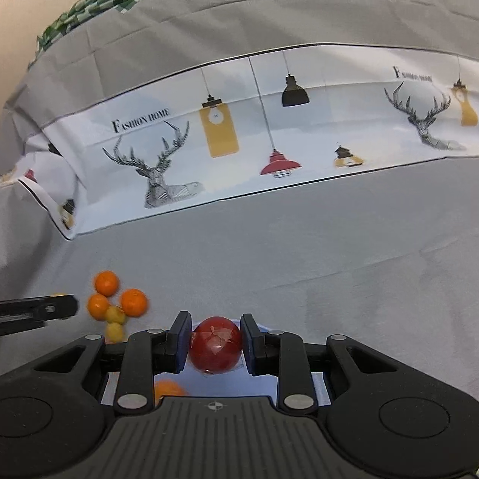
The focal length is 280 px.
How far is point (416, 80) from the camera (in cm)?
41.2
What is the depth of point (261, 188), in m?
0.500
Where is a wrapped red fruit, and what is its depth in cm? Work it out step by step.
Location: (215, 346)
Endpoints: (213, 374), (218, 316)
Size in pixels = sqrt((218 - 213)**2 + (374 - 316)**2) = 58 px
Actual size ~ 2.9 cm
Depth = focal length * actual size / size in pixels = 280 * 2.9 / 58 = 14.0 cm
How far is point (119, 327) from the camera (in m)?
0.339
